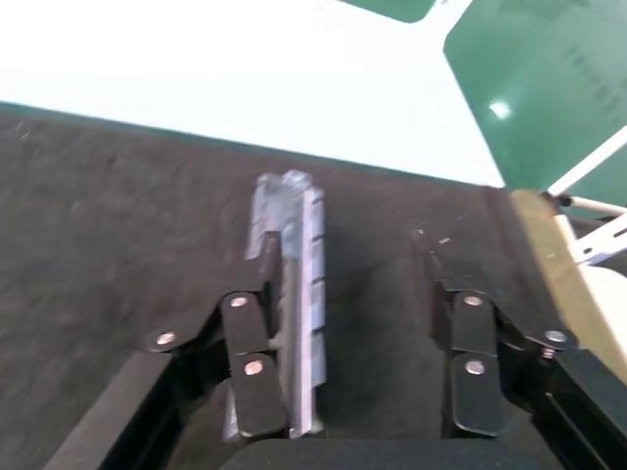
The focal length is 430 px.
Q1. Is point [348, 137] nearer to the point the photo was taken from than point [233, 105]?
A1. No.

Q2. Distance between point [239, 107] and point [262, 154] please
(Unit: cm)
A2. My estimate is 16 cm.

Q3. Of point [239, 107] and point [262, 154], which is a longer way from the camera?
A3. It's point [239, 107].

